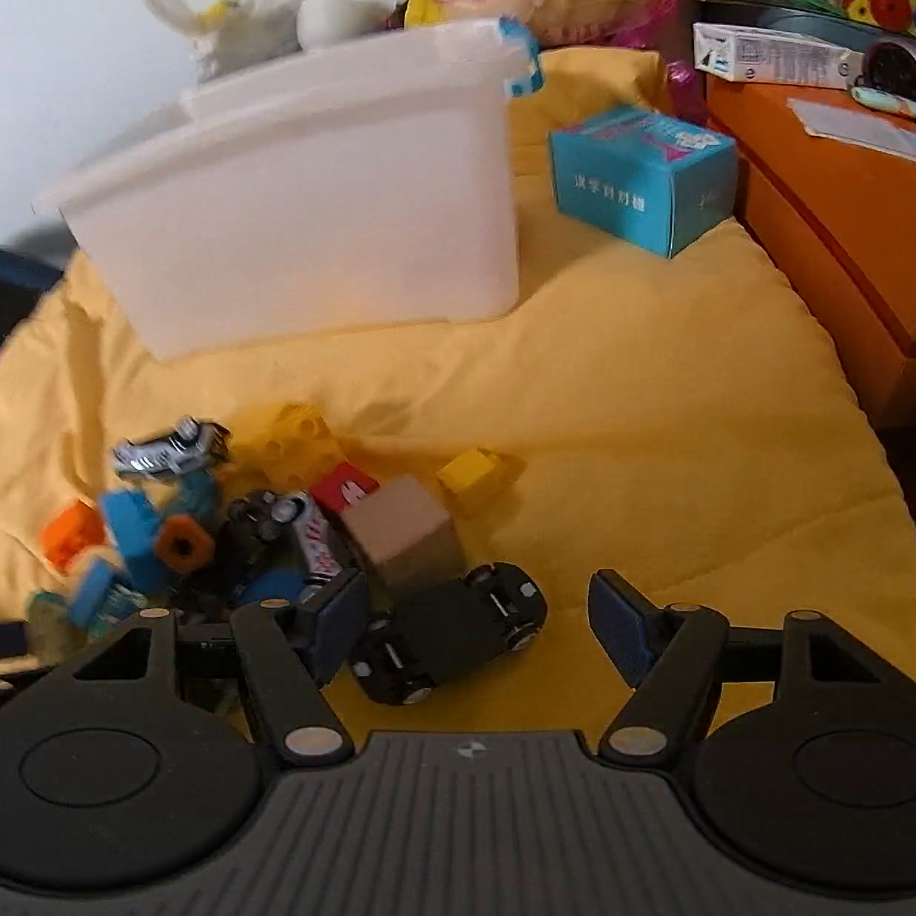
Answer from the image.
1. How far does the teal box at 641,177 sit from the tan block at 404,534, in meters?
0.248 meters
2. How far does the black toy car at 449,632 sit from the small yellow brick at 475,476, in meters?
0.061 meters
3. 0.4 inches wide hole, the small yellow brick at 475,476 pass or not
No
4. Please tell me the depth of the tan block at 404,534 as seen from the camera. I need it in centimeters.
17.4 centimeters
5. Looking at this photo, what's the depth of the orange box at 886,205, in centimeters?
17.7 centimeters
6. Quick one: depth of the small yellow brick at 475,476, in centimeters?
20.2 centimeters
